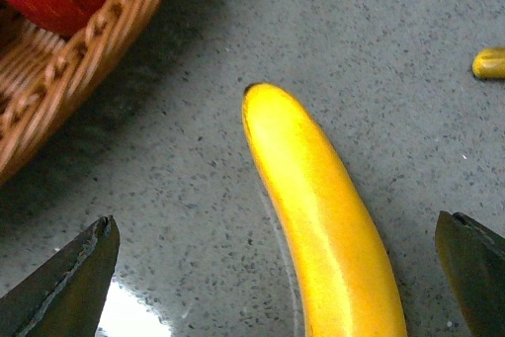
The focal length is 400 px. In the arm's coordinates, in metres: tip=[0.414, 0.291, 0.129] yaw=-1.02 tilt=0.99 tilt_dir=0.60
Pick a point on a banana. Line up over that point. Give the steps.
Banana: pixel (322, 221)
Going straight down, the gripper lands at: (263, 274)
Offset right in the image ≈ 0.023 m
Offset up in the image ≈ 0.014 m
Image right, in the arm's axes = (cos(yaw), sin(yaw)) = (cos(-1.02), sin(-1.02)) = (0.523, -0.852)
Image up, in the arm's axes = (-sin(yaw), cos(yaw)) = (0.852, 0.523)
Move = offset right · image right + offset up · image up = 0.023 · (0.523, -0.852) + 0.014 · (0.852, 0.523) = (0.024, -0.012) m
New position = tip + move = (0.414, 0.291) + (0.024, -0.012) = (0.438, 0.279) m
Distance to move = √(0.024² + (-0.012)²) = 0.027 m
Lined up already (within 0.02 m)? 0.027 ≥ 0.02, so no
